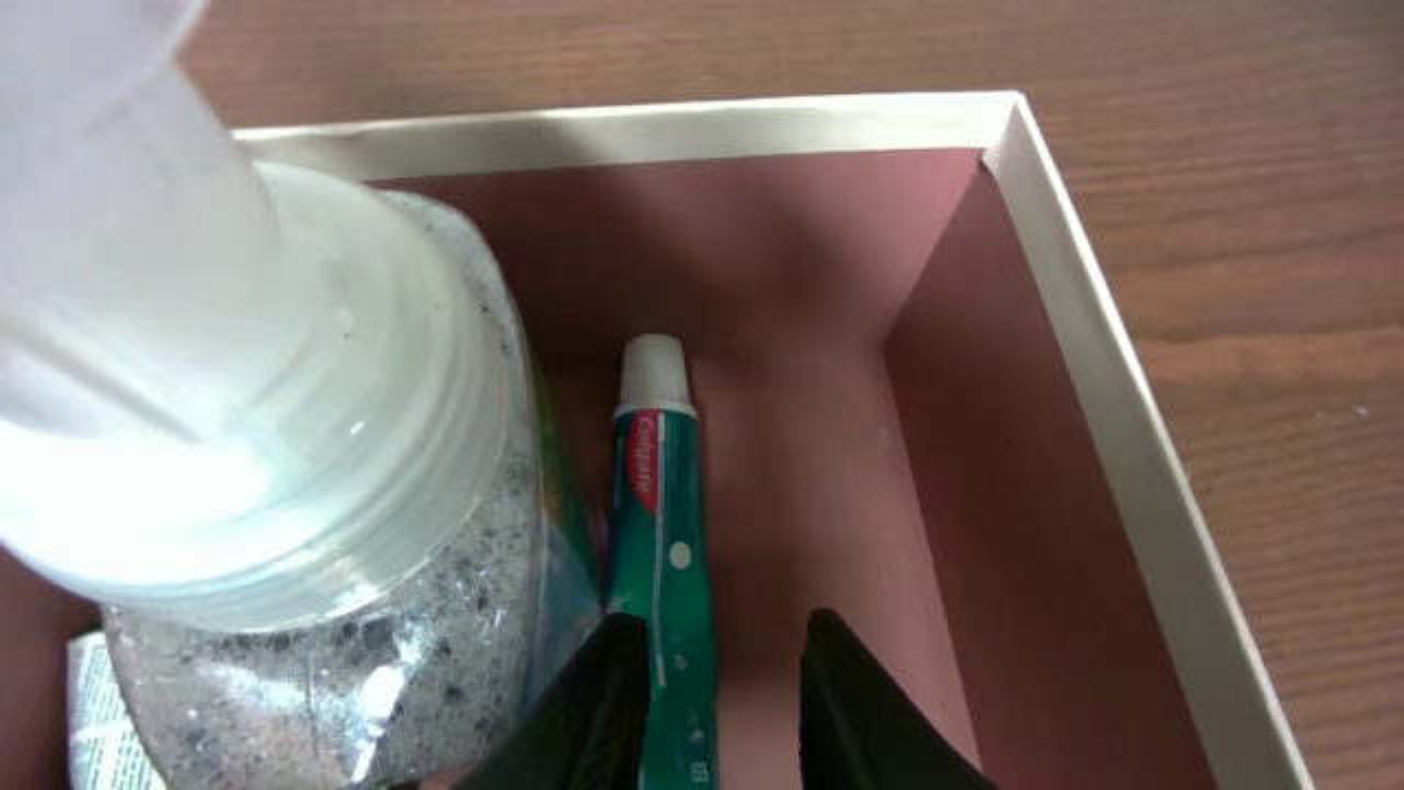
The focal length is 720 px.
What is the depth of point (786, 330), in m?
0.188
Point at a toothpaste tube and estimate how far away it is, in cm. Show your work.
Pixel: (661, 589)
Opposite edges: (610, 567), (704, 560)
Apparent size = √((704 − 610)² + (567 − 560)²) = 94 px
Physical size ≈ 2.1 cm
Depth = focal length × physical size ÷ apparent size = 720 × 2.1 ÷ 94 = 16.1 cm
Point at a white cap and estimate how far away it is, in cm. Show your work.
Pixel: (654, 369)
Opposite edges: (624, 370), (686, 367)
Apparent size = √((686 − 624)² + (370 − 367)²) = 62 px
Physical size ≈ 1.6 cm
Depth = focal length × physical size ÷ apparent size = 720 × 1.6 ÷ 62 = 18.6 cm
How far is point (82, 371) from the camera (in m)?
0.043
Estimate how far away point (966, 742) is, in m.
0.161
